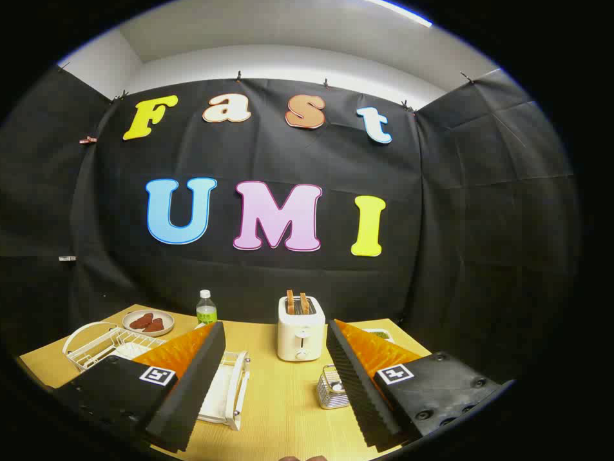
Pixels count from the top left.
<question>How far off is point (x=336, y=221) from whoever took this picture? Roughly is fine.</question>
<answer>87 cm</answer>
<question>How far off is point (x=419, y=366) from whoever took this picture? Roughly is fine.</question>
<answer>6 cm</answer>
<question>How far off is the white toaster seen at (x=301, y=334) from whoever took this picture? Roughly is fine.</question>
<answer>45 cm</answer>
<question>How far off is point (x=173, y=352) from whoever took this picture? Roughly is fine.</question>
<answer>8 cm</answer>
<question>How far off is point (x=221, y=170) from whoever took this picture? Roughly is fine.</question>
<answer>77 cm</answer>
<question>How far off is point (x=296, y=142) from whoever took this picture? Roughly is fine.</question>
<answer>85 cm</answer>
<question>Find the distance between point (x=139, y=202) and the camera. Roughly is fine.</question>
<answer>67 cm</answer>
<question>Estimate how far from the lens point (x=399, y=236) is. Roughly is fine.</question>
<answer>95 cm</answer>
